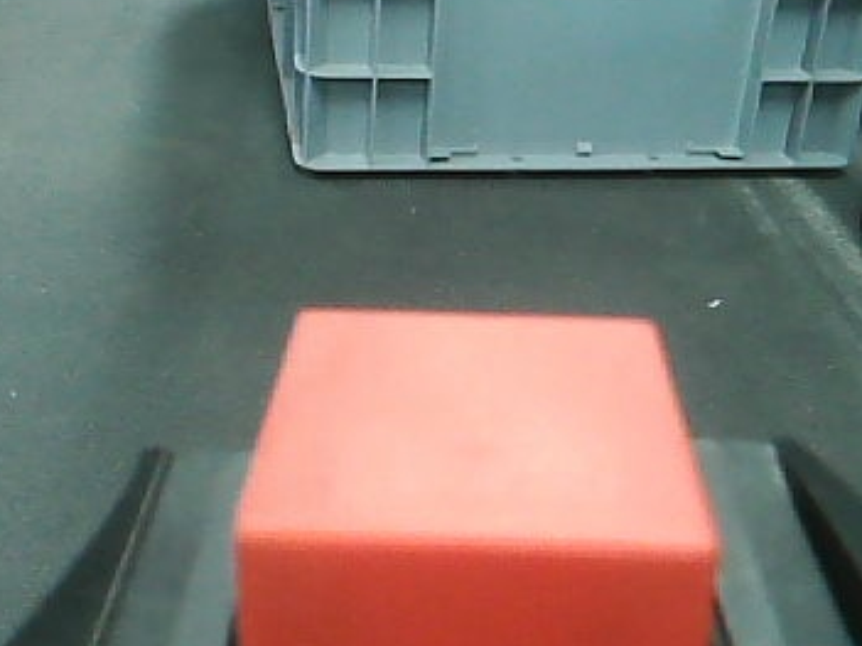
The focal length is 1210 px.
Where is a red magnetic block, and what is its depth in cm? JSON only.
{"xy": [480, 531], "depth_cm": 7.9}
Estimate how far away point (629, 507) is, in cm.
8.2
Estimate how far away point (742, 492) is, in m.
0.099
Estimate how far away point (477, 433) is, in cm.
8.9
